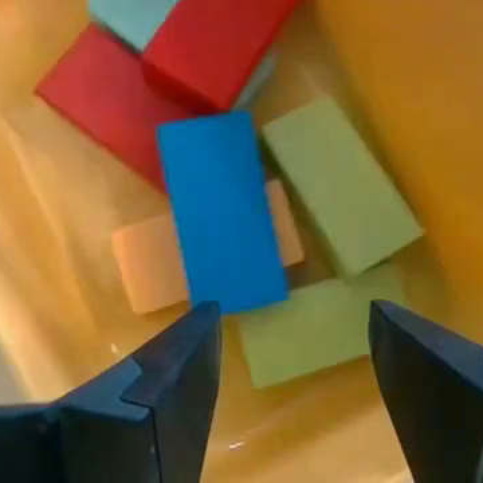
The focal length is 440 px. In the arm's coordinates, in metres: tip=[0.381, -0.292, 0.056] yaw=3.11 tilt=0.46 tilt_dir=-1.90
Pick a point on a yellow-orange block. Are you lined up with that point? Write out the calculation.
Yellow-orange block: pixel (145, 242)
Going straight down, the gripper lands at: (277, 308)
Gap right in the image ~ -0.043 m
Gap up in the image ~ 0.022 m
Image right, in the arm's axes = (cos(yaw), sin(yaw)) = (cos(3.11), sin(3.11)) = (-1.000, 0.032)
Image up, in the arm's axes = (-sin(yaw), cos(yaw)) = (-0.032, -1.000)
Move = gap right * image right + gap up * image up = -0.043 * (-1.000, 0.032) + 0.022 * (-0.032, -1.000) = (0.042, -0.023) m
New position = tip + move = (0.381, -0.292) + (0.042, -0.023) = (0.423, -0.315) m
Distance to move = sqrt(0.042**2 + (-0.023)**2) = 0.048 m
Lined up (within 0.02 m)? 0.048 >= 0.02, so no
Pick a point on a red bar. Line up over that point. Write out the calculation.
Red bar: pixel (94, 87)
Going straight down, the gripper lands at: (277, 308)
Gap right in the image ~ -0.061 m
Gap up in the image ~ 0.074 m
Image right, in the arm's axes = (cos(yaw), sin(yaw)) = (cos(3.11), sin(3.11)) = (-1.000, 0.032)
Image up, in the arm's axes = (-sin(yaw), cos(yaw)) = (-0.032, -1.000)
Move = gap right * image right + gap up * image up = -0.061 * (-1.000, 0.032) + 0.074 * (-0.032, -1.000) = (0.059, -0.076) m
New position = tip + move = (0.381, -0.292) + (0.059, -0.076) = (0.440, -0.368) m
Distance to move = sqrt(0.059**2 + (-0.076)**2) = 0.096 m
Lined up before moving (within 0.02 m)? 0.096 >= 0.02, so no
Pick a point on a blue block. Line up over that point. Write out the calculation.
Blue block: pixel (207, 145)
Going straight down, the gripper lands at: (277, 308)
Gap right in the image ~ -0.023 m
Gap up in the image ~ 0.053 m
Image right, in the arm's axes = (cos(yaw), sin(yaw)) = (cos(3.11), sin(3.11)) = (-1.000, 0.032)
Image up, in the arm's axes = (-sin(yaw), cos(yaw)) = (-0.032, -1.000)
Move = gap right * image right + gap up * image up = -0.023 * (-1.000, 0.032) + 0.053 * (-0.032, -1.000) = (0.021, -0.054) m
New position = tip + move = (0.381, -0.292) + (0.021, -0.054) = (0.402, -0.346) m
Distance to move = sqrt(0.021**2 + (-0.054)**2) = 0.058 m
Lined up before moving (within 0.02 m)? 0.058 >= 0.02, so no
